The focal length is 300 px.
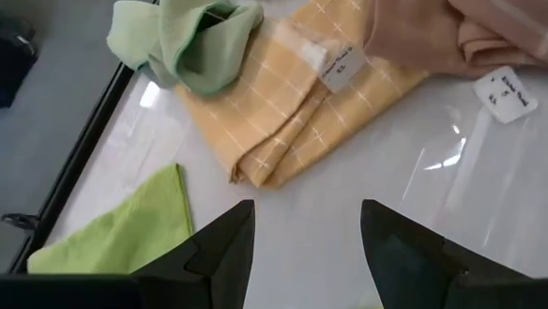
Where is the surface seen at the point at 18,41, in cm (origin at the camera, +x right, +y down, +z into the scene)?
(-201.3, -88.6, 246.2)

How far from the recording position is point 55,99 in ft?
7.273

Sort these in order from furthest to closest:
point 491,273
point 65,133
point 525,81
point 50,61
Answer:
point 50,61 → point 65,133 → point 525,81 → point 491,273

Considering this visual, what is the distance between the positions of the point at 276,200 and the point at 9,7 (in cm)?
378.5

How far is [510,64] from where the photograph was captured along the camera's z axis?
284 millimetres

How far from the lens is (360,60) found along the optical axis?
1.124ft

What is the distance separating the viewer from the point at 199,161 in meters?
0.408

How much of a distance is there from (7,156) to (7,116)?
0.355 meters

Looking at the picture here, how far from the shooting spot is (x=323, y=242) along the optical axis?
0.313m

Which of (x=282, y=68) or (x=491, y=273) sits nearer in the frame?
(x=491, y=273)

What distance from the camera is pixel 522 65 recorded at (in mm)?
277

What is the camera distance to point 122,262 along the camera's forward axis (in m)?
0.388

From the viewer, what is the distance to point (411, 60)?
0.999 ft

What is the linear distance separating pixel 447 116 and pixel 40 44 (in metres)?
3.143

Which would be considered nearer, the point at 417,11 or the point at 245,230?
the point at 245,230

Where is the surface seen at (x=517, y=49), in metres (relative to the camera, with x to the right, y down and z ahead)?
(0.227, -0.098, 0.275)

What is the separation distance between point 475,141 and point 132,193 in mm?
419

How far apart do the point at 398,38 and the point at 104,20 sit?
2.520m

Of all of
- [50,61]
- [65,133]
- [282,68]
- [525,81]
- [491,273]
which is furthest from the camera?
[50,61]

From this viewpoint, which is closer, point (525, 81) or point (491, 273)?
point (491, 273)

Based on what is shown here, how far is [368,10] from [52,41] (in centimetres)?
292.2

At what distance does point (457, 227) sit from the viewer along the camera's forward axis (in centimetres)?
26.8

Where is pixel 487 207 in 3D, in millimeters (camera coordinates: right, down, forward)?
(192, 47, 264)
